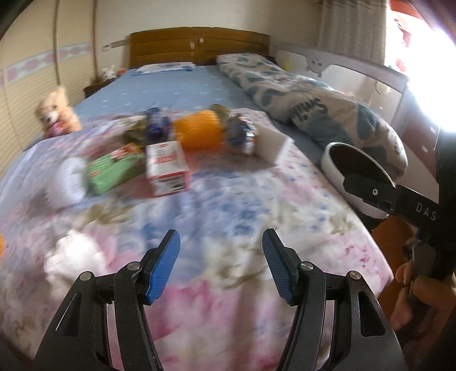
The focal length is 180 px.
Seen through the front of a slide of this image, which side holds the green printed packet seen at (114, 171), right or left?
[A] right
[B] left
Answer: [B] left
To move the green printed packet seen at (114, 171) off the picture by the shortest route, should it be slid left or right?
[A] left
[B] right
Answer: [A] left
